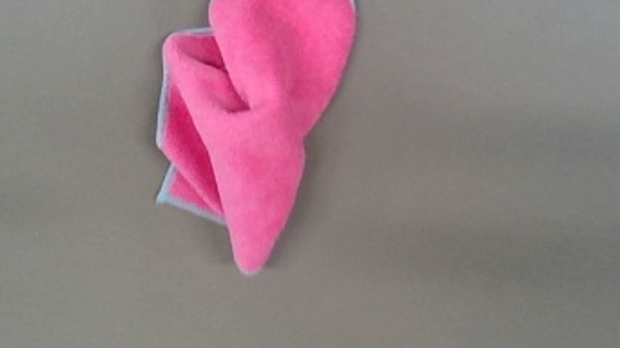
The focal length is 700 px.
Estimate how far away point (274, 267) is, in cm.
54.0
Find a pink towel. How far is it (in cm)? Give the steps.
Location: (249, 80)
Endpoints: (164, 58), (319, 115)
Apparent size = √((319 - 164)² + (115 - 58)²) = 165 px
True size ≈ 11.5 cm
Distance = focal length × true size / apparent size = 700 × 11.5 / 165 = 48.8 cm
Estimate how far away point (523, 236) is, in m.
0.534
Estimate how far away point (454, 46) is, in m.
0.502
